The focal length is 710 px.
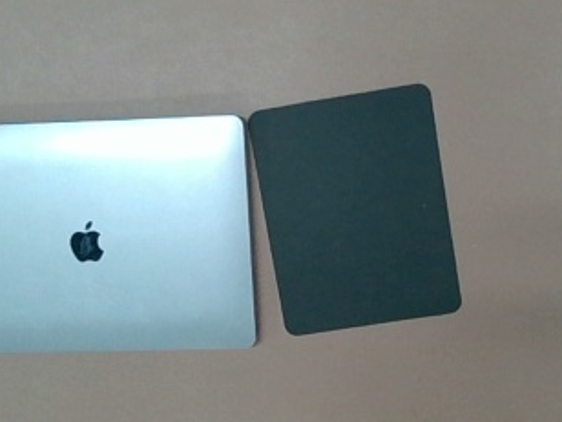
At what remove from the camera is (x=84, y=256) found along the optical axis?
66.9 centimetres

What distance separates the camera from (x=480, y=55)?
1.989 ft

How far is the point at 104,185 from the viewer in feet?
2.159

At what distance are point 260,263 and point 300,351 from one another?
0.296ft

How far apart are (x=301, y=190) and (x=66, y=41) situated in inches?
9.81

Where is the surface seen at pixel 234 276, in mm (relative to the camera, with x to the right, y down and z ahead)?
(-41, 60, 650)

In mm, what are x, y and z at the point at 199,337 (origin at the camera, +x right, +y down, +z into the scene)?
(-73, 116, 662)

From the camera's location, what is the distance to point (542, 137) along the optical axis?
1.988ft

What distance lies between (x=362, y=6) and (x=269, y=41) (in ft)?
0.286

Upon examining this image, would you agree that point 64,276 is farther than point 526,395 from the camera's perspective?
Yes

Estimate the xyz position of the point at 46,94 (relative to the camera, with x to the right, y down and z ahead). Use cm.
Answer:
(-21.0, -10.5, 66.6)

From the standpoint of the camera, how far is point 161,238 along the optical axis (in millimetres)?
655

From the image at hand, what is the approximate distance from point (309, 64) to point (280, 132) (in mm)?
65

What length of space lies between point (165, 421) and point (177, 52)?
13.56 inches

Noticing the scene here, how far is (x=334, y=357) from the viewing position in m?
0.655

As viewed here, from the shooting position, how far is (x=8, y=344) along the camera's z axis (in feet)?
2.278

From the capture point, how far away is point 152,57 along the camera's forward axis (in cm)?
64.8

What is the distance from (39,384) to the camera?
0.700 m

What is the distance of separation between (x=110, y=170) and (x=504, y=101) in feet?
1.170
